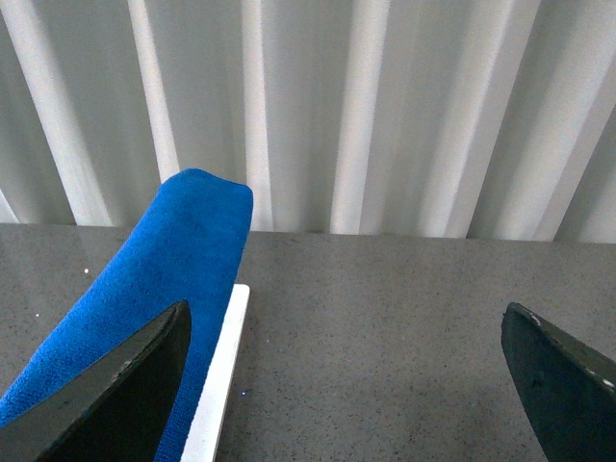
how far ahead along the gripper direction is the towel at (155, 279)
16.5 cm
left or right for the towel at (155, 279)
left
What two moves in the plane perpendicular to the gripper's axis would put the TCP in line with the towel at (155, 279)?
left by 12.7 cm / down by 10.9 cm
